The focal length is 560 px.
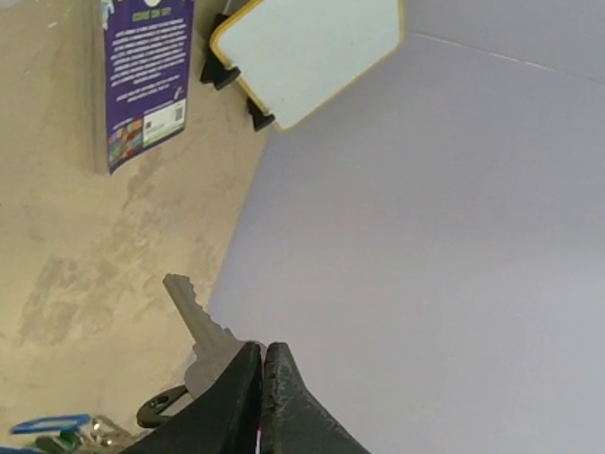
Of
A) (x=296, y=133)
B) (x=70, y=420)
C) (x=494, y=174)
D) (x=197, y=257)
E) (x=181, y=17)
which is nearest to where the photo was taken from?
(x=181, y=17)

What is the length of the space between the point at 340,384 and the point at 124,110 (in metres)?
0.529

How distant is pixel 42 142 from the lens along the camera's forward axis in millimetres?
398

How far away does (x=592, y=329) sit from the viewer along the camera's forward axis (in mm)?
739

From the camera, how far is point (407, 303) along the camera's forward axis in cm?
79.9

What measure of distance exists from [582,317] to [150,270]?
568mm

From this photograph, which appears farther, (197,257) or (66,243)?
(197,257)

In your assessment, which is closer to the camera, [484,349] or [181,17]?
[181,17]

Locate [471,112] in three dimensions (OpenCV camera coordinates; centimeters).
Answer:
(24.2, -16.3, 80.6)

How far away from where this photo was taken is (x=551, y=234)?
2.506 feet

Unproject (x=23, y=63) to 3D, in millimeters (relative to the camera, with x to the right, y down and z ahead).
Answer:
(-181, -105, 360)

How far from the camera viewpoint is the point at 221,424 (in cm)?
8.5

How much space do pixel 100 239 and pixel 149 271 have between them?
0.385 feet

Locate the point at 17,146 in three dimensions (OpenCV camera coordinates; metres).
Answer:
(-0.195, -0.055, 0.378)

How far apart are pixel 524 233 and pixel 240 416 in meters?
0.753

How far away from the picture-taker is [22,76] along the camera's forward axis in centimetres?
36.3

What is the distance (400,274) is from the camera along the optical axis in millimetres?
805

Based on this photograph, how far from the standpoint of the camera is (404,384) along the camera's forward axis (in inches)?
31.02

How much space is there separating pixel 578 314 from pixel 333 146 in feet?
1.371

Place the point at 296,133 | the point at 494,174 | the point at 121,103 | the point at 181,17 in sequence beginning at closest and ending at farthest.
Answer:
the point at 121,103, the point at 181,17, the point at 494,174, the point at 296,133

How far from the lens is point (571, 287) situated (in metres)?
0.751

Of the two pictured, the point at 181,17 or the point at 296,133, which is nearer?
the point at 181,17

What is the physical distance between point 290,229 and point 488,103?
0.339 m
